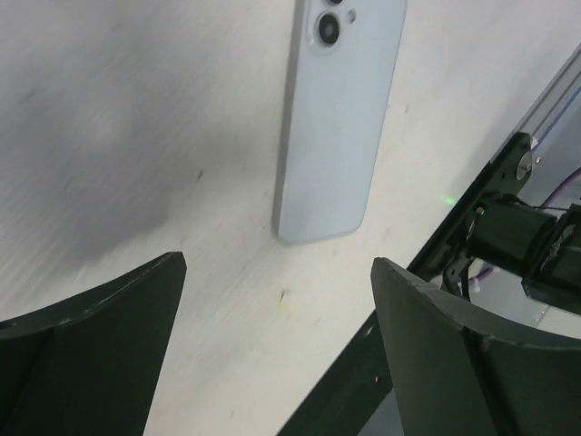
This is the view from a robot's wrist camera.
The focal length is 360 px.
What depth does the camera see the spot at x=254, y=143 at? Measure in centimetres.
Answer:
17.9 cm.
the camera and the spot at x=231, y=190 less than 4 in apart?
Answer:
No.
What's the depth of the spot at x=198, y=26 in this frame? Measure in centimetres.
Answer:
14.4 cm.
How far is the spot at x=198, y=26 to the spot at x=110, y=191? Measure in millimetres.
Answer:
76 mm.
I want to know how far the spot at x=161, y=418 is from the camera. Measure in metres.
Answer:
0.210 m.
